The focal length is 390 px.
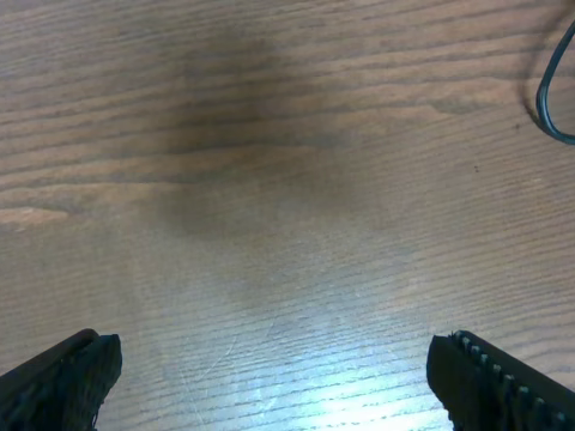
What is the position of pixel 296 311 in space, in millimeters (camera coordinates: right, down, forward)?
(5, 59, 238)

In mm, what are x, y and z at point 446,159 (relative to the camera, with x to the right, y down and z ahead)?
(100, -35, 248)

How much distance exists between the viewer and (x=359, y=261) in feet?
0.79

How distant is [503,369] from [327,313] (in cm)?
16.8

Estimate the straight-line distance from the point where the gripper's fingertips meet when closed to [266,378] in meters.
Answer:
0.15

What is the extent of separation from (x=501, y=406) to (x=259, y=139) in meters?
0.20

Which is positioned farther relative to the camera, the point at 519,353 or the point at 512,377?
the point at 519,353

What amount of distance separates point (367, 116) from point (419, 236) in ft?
0.27

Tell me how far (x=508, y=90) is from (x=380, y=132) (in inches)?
3.48

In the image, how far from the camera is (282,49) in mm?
252

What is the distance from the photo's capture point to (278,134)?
247mm

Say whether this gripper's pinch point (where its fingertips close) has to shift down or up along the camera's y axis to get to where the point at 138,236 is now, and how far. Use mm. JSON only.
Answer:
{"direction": "up", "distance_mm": 21}

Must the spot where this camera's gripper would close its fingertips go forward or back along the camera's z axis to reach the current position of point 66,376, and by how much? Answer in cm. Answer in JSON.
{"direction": "back", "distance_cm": 2.0}

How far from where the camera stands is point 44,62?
24.7 centimetres

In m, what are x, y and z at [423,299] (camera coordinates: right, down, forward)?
(0.083, 0.052, 0.241)

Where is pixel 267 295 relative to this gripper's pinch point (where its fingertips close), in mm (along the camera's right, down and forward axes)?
(-8, 15, 143)

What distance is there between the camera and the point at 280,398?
23.3cm

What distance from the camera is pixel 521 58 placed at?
0.26 meters

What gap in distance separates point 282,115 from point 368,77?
0.06 m

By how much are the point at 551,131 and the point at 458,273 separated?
0.11 meters

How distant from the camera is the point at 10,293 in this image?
0.23 meters

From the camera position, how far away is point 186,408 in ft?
0.76

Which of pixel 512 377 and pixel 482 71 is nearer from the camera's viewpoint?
pixel 512 377

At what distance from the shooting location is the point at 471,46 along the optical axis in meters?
0.26

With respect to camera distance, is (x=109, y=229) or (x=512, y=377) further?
(x=109, y=229)
